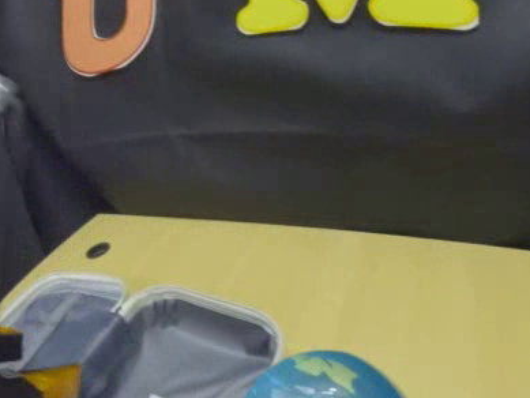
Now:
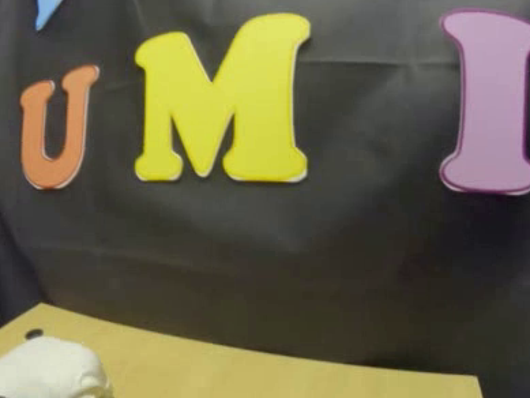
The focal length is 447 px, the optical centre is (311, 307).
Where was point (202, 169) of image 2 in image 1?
[337, 15]
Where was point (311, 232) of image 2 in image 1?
[481, 89]
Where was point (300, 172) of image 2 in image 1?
[470, 20]
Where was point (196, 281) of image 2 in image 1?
[323, 151]
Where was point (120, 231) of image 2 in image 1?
[217, 98]
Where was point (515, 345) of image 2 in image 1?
out of view
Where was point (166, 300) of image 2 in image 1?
[279, 177]
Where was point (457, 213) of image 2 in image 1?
out of view
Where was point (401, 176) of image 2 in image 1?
out of view
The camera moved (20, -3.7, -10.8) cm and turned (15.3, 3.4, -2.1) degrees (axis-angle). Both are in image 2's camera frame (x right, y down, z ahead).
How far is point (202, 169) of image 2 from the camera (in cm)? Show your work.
Same point in image 1: (337, 15)
Lens distortion: too large to triangulate
Estimated depth ≈ 71.7 cm
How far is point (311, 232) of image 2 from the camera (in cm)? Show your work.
Same point in image 1: (481, 89)
Lens distortion: too large to triangulate
Estimated depth ≈ 70.8 cm
